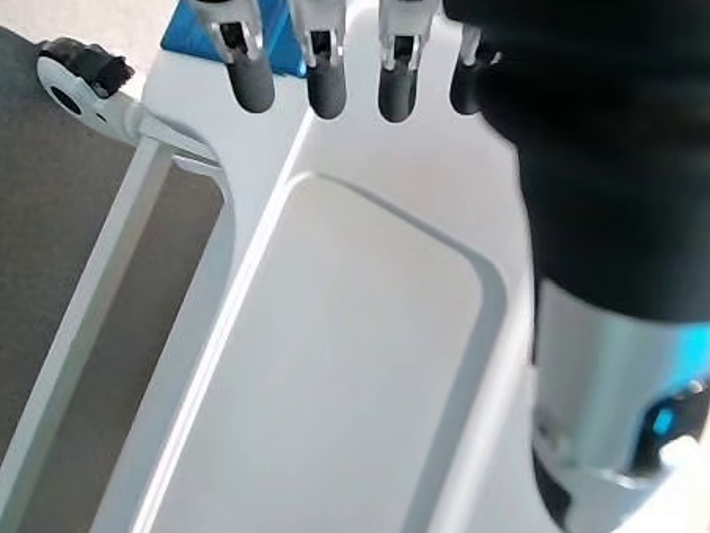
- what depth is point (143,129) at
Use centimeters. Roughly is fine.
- The z-distance from the camera to point (143,129) is 55 cm.
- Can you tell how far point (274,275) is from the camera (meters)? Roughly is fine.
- The z-distance from the camera to point (274,275) is 0.23 m.
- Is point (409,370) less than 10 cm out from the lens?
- no
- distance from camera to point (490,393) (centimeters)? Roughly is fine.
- Point (490,393) has a depth from the camera of 18 cm.
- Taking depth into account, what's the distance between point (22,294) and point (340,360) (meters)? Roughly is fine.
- A straight line from point (22,294) to point (340,360) would be 0.60 m long.
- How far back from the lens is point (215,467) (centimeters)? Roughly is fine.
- The z-distance from the camera to point (215,467) is 21 cm.
